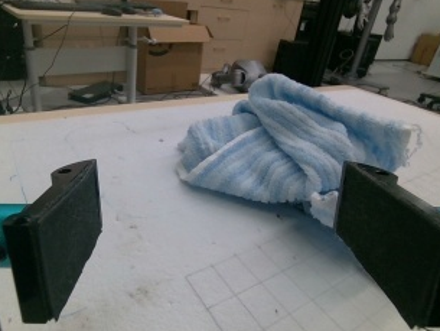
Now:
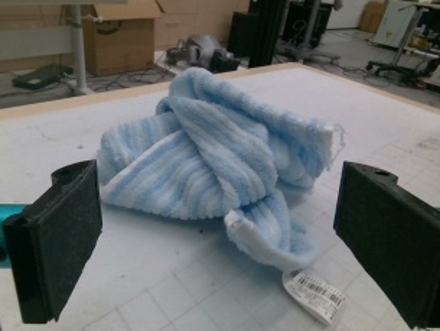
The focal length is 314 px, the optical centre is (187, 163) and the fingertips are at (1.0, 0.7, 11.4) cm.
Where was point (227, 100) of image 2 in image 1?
[306, 101]
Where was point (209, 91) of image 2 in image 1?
[289, 93]
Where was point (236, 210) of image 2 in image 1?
[318, 193]
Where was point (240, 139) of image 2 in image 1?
[320, 134]
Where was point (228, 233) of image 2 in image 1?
[312, 211]
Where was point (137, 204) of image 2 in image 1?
[223, 186]
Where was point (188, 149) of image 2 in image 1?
[266, 144]
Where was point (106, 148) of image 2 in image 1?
[193, 137]
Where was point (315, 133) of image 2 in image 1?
[393, 131]
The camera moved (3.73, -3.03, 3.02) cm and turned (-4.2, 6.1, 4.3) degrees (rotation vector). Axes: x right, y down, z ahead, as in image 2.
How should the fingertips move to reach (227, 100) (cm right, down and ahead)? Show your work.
In image 1: (306, 101)
Lens distortion: small
Without the rotation = (306, 101) rotated by (4.2, -6.1, -4.3) degrees = (265, 72)
Parallax in x = 265 - 227 = 38 px
Pixels from centre = 265 - 187 = 78 px
Depth = (focal length · move right - pixels from centre · move ahead) / parallax = (314 · 3.73 - 78 · 3.02) / 38 = (1171.22 - 235.56) / 38 = 935.66 / 38 = 24.6 cm
Right of the camera = (x - centre x) · depth / focal length = (227 - 187) · 24.6 / 314 = 3.1 cm
Down from the camera = (y - centre y) · depth / focal length = (100 - 163) · 24.6 / 314 = -4.9 cm
Offset = (right, down, depth) - fingertips = (3.1, -4.9, 24.6) - (1.0, 0.7, 11.4) = (2.1, -5.6, 13.2) cm
Between the fingers? no
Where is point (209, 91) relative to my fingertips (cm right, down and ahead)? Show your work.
In image 1: (289, 93)
Lens distortion: small
Without the rotation = (289, 93) rotated by (4.2, -6.1, -4.3) degrees = (249, 64)
Parallax in x = 249 - 209 = 40 px
Pixels from centre = 249 - 187 = 62 px
Depth = (focal length · move right - pixels from centre · move ahead) / parallax = (314 · 3.73 - 62 · 3.02) / 40 = (1171.22 - 187.24) / 40 = 983.98 / 40 = 24.6 cm
Right of the camera = (x - centre x) · depth / focal length = (209 - 187) · 24.6 / 314 = 1.7 cm
Down from the camera = (y - centre y) · depth / focal length = (91 - 163) · 24.6 / 314 = -5.6 cm
Offset = (right, down, depth) - fingertips = (1.7, -5.6, 24.6) - (1.0, 0.7, 11.4) = (0.7, -6.3, 13.2) cm
Between the fingers? no
